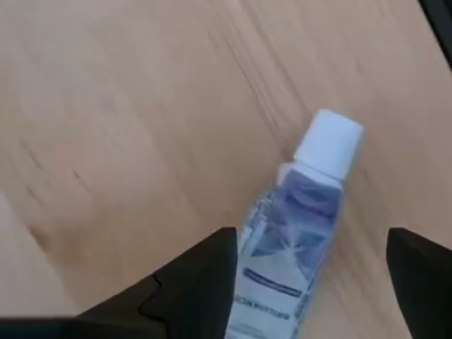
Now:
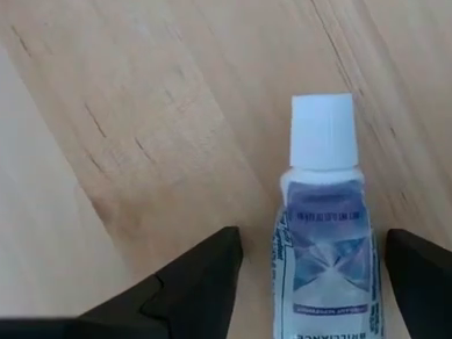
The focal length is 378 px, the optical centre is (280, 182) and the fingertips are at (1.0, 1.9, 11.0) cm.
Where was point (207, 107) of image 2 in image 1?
[141, 141]
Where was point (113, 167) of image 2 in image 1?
[49, 197]
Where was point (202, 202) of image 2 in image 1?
[137, 225]
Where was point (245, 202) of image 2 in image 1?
[180, 227]
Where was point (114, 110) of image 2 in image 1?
[50, 145]
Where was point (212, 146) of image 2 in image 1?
[147, 177]
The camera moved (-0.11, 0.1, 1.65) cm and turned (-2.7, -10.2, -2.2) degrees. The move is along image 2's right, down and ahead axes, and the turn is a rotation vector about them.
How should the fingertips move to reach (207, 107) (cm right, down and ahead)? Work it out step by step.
Same point in image 1: (141, 141)
Lens distortion: small
With the camera's turn undone = (141, 141) rotated by (2.7, 10.2, 2.2) degrees = (215, 121)
Shift in y = 121 − 107 = 14 px
Pixels from centre = 121 − 182 = -61 px
Depth = (focal length × move down − pixels from centre × move ahead) ÷ shift = (378 × 0.1 − (-61) × 1.65) ÷ 14 = (37.8 − (-100.65)) ÷ 14 = 138.45 ÷ 14 = 9.9 cm
Right of the camera = (x − centre x) × depth ÷ focal length = (207 − 280) × 9.9 ÷ 378 = -1.9 cm
Down from the camera = (y − centre y) × depth ÷ focal length = (107 − 182) × 9.9 ÷ 378 = -2.0 cm
From the fingertips = (right, down, depth) − fingertips = (-1.9, -2.0, 9.9) − (1.0, 1.9, 11.0) = (-2.9, -3.9, -1.1) cm
Would closing now pinch that exact spot? no
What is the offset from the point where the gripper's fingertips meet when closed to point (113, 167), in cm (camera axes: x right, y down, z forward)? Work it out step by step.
Same point in image 1: (49, 197)
Lens distortion: small
With the camera's turn undone = (49, 197) rotated by (2.7, 10.2, 2.2) degrees = (133, 172)
Shift in x = 133 − 113 = 20 px
Pixels from centre = 133 − 280 = -147 px
Depth = (focal length × move right − pixels from centre × move ahead) ÷ shift = (378 × (-0.11) − (-147) × 1.65) ÷ 20 = (-41.58 − (-242.55)) ÷ 20 = 200.97 ÷ 20 = 10.0 cm
Right of the camera = (x − centre x) × depth ÷ focal length = (113 − 280) × 10.0 ÷ 378 = -4.4 cm
Down from the camera = (y − centre y) × depth ÷ focal length = (167 − 182) × 10.0 ÷ 378 = -0.4 cm
From the fingertips = (right, down, depth) − fingertips = (-4.4, -0.4, 10.0) − (1.0, 1.9, 11.0) = (-5.4, -2.3, -1.0) cm
Would closing now pinch that exact spot? no
